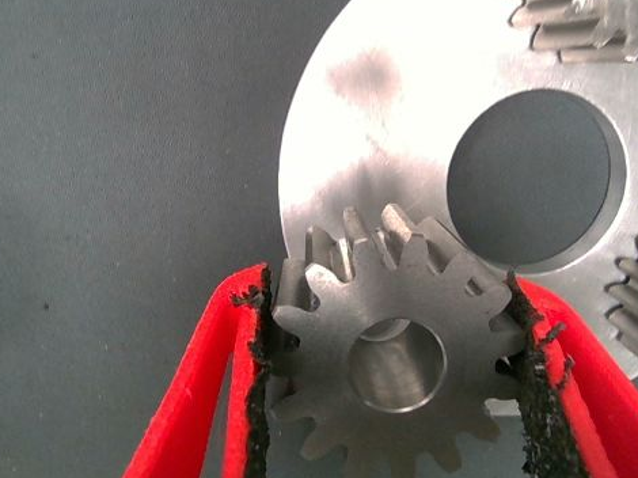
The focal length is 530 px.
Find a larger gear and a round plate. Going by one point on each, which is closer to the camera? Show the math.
Larger gear: at (397, 318), depth ~ 8.1 cm
Round plate: at (424, 53), depth ~ 13.9 cm
Depths: 8.1 < 13.9
Closer to the camera: larger gear
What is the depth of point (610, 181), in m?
0.157
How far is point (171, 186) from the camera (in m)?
0.144
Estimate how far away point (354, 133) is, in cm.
14.1
